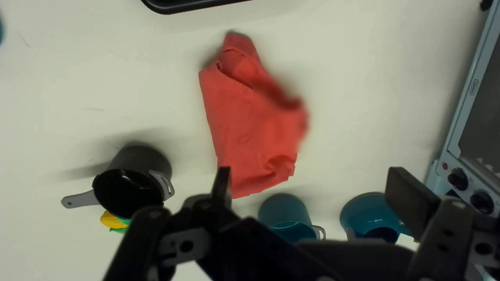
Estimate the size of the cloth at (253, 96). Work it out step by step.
Real size ≈ 24.4 cm
Edge pixels: (239, 33), (273, 186)
Size in the image = √((273 − 239)² + (186 − 33)²) = 157 px
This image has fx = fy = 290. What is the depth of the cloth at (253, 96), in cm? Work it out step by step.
Distance from the camera = focal length × real size ÷ size in the image = 290 × 24.4 ÷ 157 = 45.1 cm
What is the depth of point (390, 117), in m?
0.519
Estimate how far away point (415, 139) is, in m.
0.547
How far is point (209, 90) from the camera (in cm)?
42.2
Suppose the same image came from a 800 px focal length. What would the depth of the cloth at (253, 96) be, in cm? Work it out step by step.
Distance from the camera = focal length × real size ÷ size in the image = 800 × 24.4 ÷ 157 = 124.3 cm
